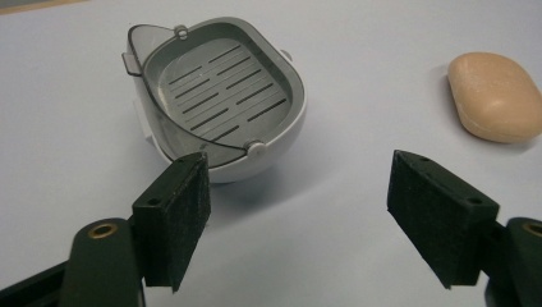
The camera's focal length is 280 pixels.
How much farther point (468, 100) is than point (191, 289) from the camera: 2 inches.
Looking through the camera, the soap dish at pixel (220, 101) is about 7 inches away.
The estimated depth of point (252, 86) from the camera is 7 inches.
